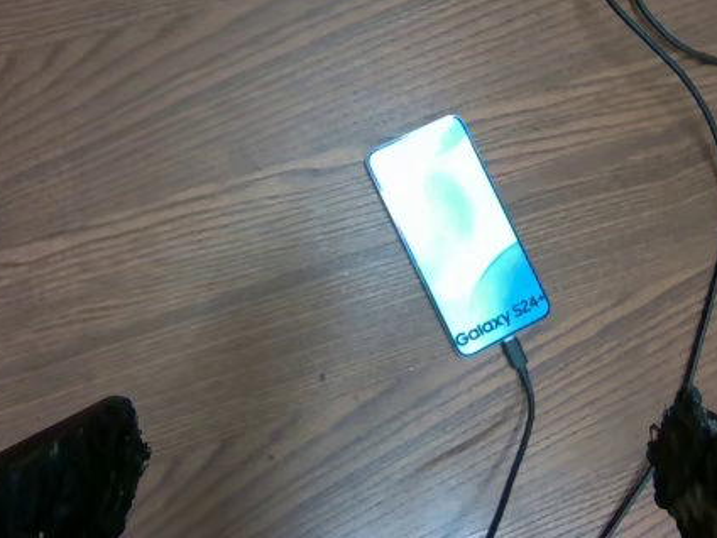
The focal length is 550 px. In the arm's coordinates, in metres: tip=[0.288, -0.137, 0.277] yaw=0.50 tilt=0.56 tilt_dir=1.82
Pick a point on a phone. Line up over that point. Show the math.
Phone: at (428, 171)
Going straight down, the gripper lands at: (341, 319)
Error right in the image ≈ 0.057 m
Error up in the image ≈ 0.102 m
Image right, in the arm's axes = (cos(yaw), sin(yaw)) = (cos(0.50), sin(0.50)) = (0.878, 0.479)
Image up, in the arm's axes = (-sin(yaw), cos(yaw)) = (-0.479, 0.878)
Move = error right · image right + error up · image up = 0.057 · (0.878, 0.479) + 0.102 · (-0.479, 0.878) = (0.001, 0.117) m
New position = tip + move = (0.288, -0.137) + (0.001, 0.117) = (0.289, -0.020) m
Length of the move = √(0.001² + 0.117²) = 0.117 m
Lined up before the move (within 0.02 m)? 0.117 ≥ 0.02, so no
